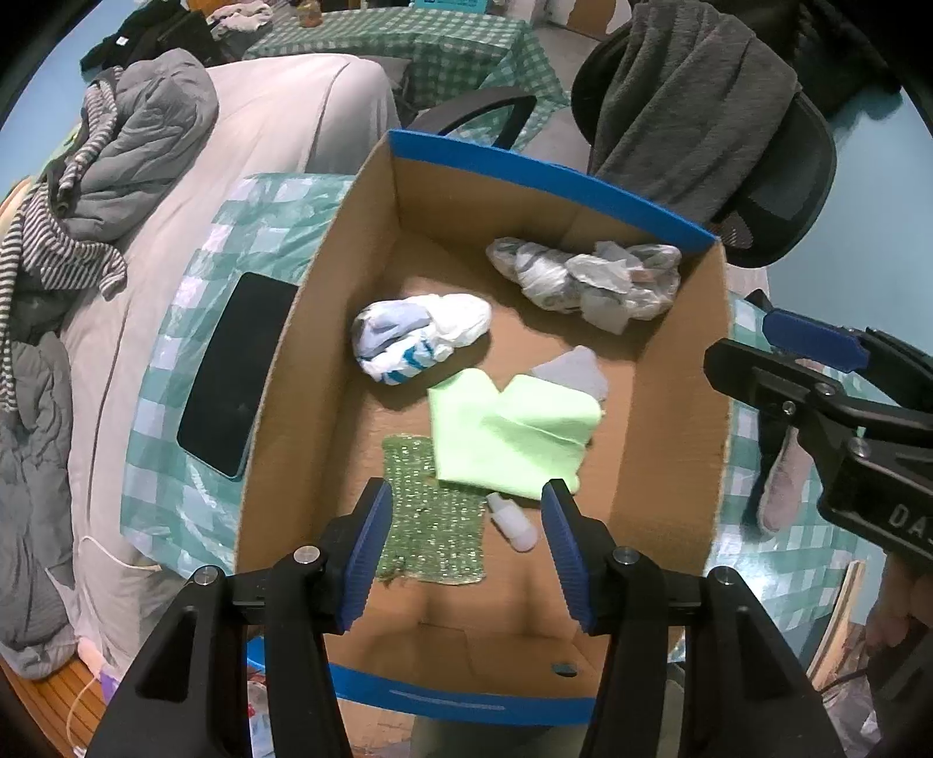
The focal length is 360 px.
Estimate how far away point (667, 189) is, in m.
0.458
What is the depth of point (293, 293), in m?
0.254
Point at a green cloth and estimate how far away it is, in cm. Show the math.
Pixel: (513, 441)
Edge pixels: (431, 417), (585, 449)
Apparent size = √((585 - 431)² + (449 - 417)²) = 157 px
Actual size ≈ 10.5 cm
Distance from the camera = focal length · actual size / apparent size = 360 · 10.5 / 157 = 24.1 cm
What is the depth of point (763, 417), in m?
0.275
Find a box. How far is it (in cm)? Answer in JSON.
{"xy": [474, 651], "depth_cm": 19.3}
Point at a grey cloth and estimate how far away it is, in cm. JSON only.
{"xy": [711, 140], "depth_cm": 34.7}
